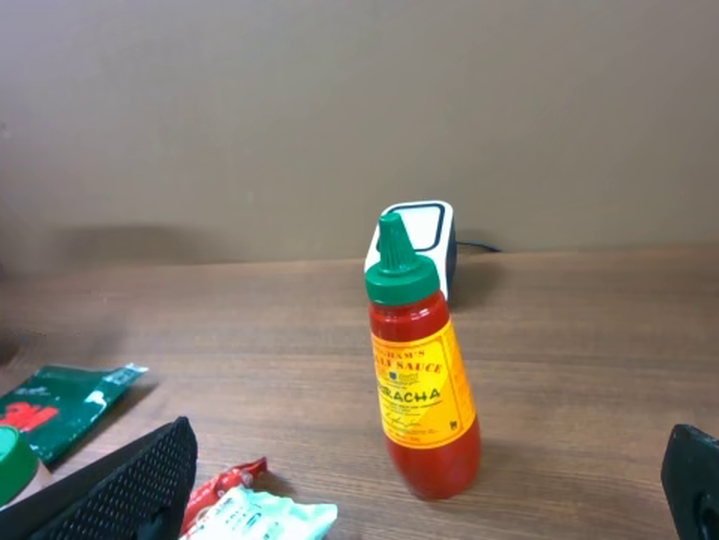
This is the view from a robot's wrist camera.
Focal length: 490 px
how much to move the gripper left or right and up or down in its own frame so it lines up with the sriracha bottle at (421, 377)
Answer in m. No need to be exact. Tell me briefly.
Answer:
Move 0.01 metres to the left and 0.10 metres down.
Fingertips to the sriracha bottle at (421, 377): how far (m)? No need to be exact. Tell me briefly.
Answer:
The sriracha bottle at (421, 377) is 0.18 metres away.
